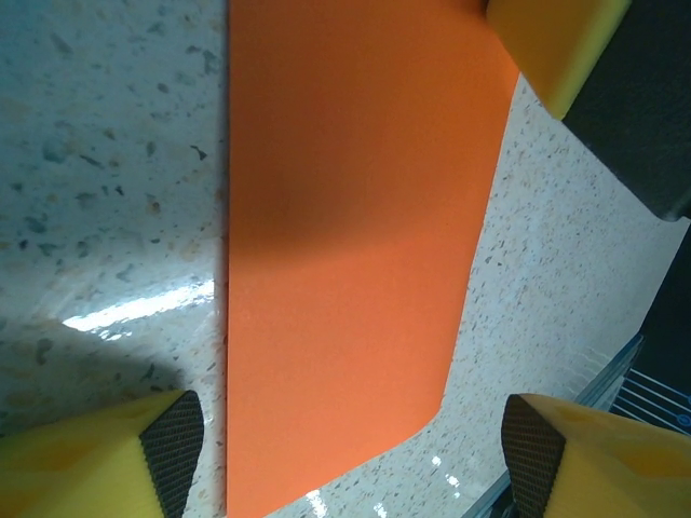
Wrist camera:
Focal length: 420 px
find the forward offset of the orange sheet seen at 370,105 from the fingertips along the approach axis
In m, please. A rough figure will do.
0.04

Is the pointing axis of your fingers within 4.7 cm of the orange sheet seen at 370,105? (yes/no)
No

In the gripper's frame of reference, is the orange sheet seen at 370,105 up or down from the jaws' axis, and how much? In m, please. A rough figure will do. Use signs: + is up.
0.06

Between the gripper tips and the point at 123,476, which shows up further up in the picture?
The gripper tips

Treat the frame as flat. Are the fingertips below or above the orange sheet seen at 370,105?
Below

